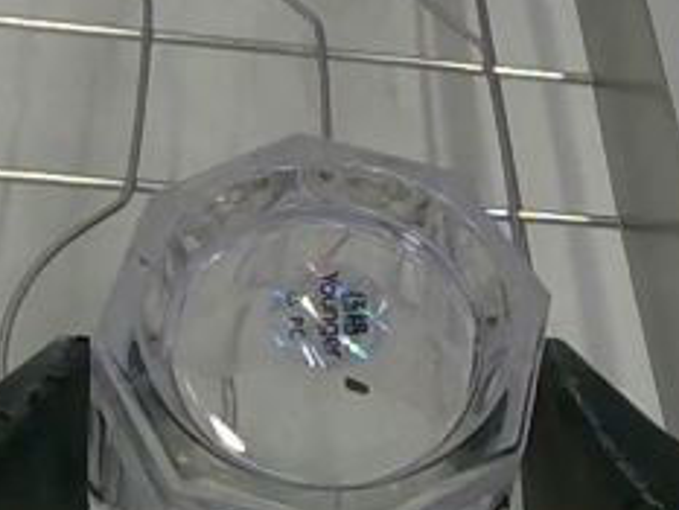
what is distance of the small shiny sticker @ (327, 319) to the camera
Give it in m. Looks like 0.129 metres.
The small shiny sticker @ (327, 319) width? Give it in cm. I'd put it at 1.3 centimetres.
